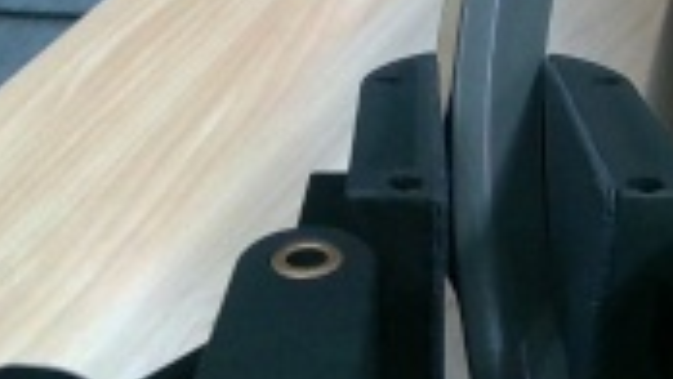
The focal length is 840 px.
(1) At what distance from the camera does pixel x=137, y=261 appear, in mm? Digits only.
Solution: 448
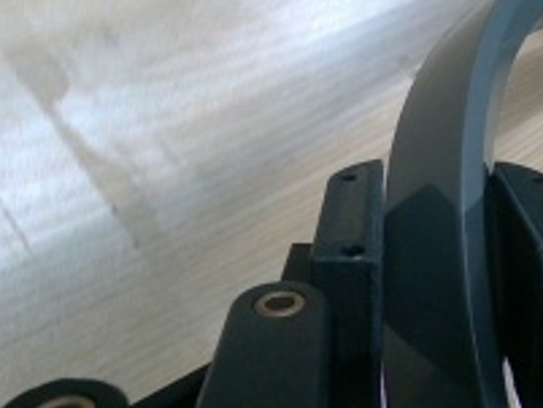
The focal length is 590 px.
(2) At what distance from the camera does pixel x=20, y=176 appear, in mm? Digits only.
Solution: 161
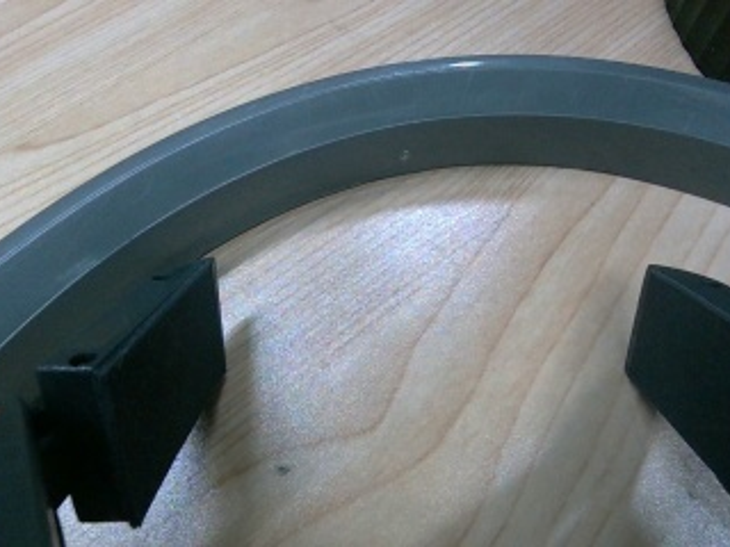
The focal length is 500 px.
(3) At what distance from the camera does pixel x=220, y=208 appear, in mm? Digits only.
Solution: 106
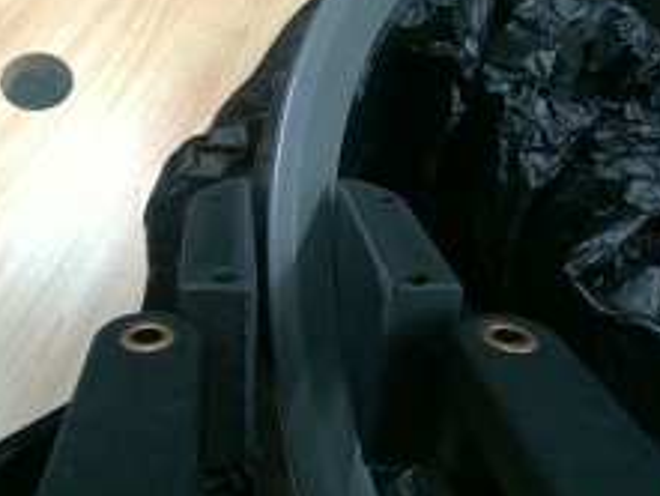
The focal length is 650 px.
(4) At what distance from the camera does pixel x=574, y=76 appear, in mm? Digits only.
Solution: 169
